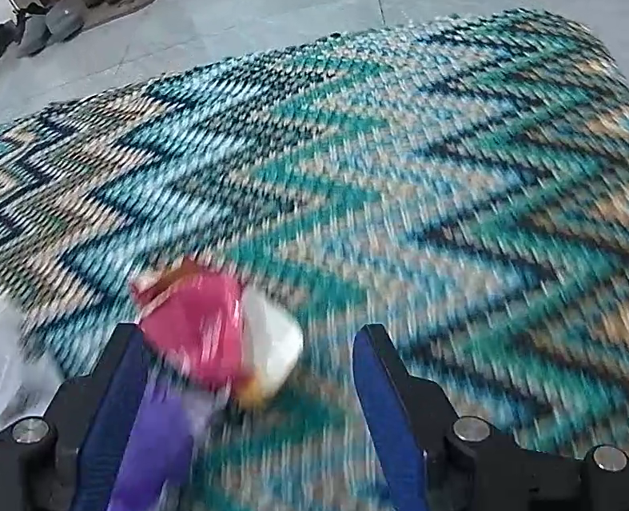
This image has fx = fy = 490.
the spot at (333, 493) depth: 13.0 cm.
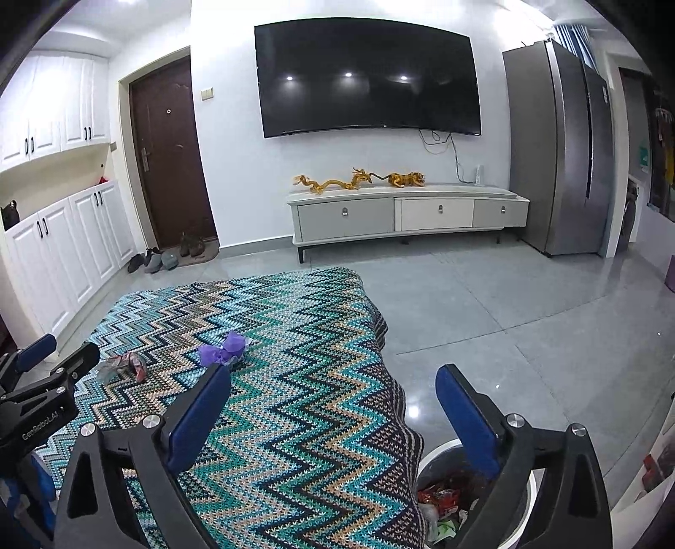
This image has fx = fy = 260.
the spot at (299, 319) depth: 38.1 cm.
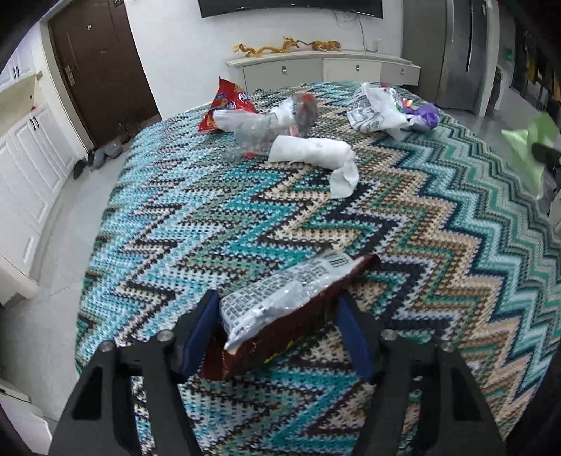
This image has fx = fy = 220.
the spot at (100, 200) depth: 105.5 cm.
